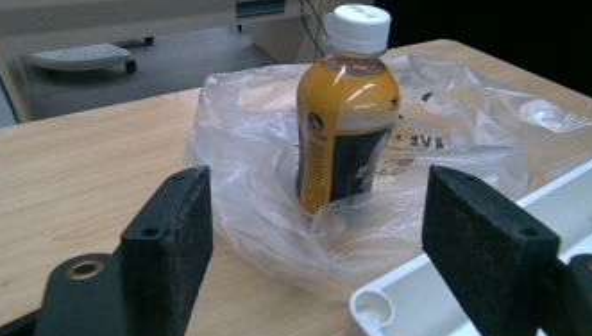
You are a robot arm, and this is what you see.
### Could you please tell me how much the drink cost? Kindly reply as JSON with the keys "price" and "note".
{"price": null, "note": "Sorry, the price can't be told from the photo."}

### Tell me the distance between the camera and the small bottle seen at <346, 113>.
0.2 metres

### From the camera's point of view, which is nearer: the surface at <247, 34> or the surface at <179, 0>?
The surface at <179, 0>

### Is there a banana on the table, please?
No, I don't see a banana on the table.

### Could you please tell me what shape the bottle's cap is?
Short, round cylinder

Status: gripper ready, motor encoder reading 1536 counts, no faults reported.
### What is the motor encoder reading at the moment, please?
1536 counts

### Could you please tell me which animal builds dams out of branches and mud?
The beaver

